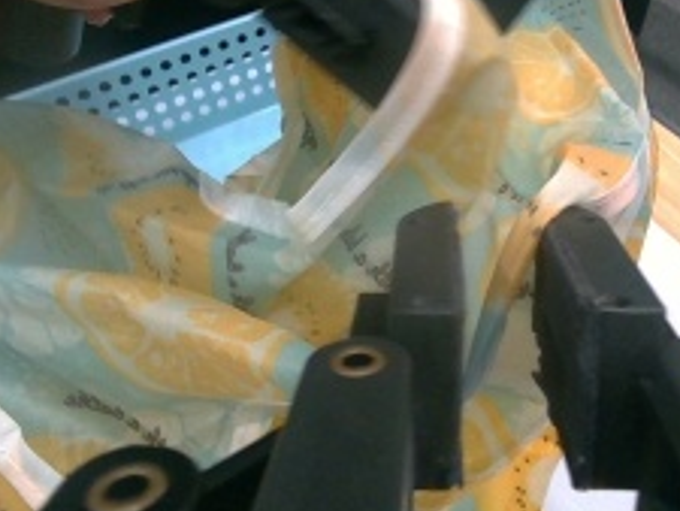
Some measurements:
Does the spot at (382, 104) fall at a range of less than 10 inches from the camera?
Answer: yes
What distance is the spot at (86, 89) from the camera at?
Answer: about 19.2 inches
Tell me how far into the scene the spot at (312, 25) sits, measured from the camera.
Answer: about 3.9 inches
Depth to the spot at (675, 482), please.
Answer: about 2.5 inches
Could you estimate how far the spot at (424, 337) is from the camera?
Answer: about 2.9 inches
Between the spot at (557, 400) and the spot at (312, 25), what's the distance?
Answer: about 2.5 inches
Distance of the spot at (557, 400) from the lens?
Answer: about 3.3 inches
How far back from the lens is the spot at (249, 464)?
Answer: about 2.6 inches
